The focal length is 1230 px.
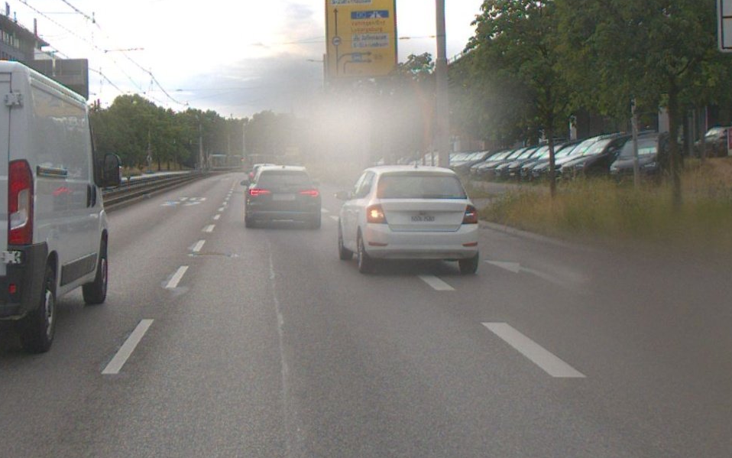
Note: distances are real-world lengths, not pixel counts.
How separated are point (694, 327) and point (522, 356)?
8.70 feet

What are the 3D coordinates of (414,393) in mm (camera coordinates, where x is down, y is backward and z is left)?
(1033, -8308, -313)

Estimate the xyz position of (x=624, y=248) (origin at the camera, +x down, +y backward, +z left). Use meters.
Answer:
(0.28, -19.65, -4.00)

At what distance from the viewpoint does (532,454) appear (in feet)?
22.2

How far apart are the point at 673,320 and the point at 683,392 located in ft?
12.3

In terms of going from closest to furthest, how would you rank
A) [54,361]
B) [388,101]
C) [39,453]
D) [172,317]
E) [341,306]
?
[39,453]
[54,361]
[172,317]
[341,306]
[388,101]

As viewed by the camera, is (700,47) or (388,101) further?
(388,101)

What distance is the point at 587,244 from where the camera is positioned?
21241 mm

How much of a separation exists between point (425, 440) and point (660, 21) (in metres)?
14.4

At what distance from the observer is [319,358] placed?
9.70 m

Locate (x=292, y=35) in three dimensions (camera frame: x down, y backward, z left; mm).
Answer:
(-8465, -56392, 3383)

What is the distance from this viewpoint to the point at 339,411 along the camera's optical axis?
7700 millimetres

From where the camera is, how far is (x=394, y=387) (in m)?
8.46

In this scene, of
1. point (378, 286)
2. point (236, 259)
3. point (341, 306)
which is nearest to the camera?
point (341, 306)

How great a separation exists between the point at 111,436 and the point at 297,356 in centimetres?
306

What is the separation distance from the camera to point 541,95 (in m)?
31.4

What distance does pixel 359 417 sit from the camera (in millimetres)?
7574

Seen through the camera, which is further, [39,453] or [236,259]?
[236,259]

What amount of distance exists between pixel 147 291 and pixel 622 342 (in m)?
5.79

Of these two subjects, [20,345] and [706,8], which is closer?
[20,345]

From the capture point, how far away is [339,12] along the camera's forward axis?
2223 inches

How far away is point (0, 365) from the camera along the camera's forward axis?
9079mm

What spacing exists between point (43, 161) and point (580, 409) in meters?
4.19
